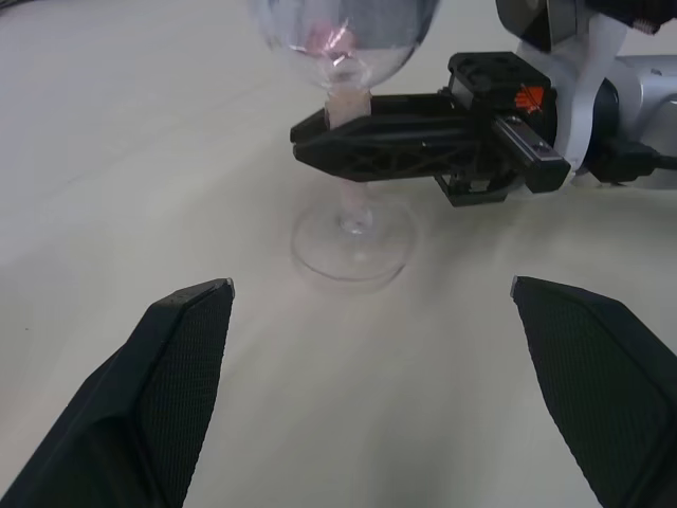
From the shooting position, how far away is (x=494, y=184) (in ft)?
0.589

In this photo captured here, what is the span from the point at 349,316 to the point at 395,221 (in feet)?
0.229

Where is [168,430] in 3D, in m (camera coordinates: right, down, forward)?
(-0.027, 0.028, 0.066)

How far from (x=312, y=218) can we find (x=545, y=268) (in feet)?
0.431

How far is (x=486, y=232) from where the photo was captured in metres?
0.241

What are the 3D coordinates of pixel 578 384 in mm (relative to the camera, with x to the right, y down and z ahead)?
(44, 24, 77)

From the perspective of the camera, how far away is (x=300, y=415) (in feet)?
0.556

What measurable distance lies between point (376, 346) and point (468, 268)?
70 millimetres

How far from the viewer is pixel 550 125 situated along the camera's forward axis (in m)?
0.169

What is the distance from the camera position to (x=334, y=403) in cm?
17.4

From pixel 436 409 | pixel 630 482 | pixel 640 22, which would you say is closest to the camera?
pixel 630 482

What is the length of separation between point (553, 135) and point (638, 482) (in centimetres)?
14.4

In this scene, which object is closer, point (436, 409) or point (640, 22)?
point (640, 22)

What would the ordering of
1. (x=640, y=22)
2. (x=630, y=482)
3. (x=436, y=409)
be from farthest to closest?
1. (x=436, y=409)
2. (x=640, y=22)
3. (x=630, y=482)

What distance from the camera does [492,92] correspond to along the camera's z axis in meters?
0.156

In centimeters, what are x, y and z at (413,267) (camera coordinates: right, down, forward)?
(3.8, 0.6, 22.3)

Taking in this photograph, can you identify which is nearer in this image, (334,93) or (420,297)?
(334,93)

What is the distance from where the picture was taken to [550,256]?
23.1 cm

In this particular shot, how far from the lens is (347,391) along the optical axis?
17.8 cm

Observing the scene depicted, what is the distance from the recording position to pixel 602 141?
174mm

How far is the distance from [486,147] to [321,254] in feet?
0.331

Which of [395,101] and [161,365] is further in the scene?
[395,101]

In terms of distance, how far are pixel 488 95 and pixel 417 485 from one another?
15.0 centimetres
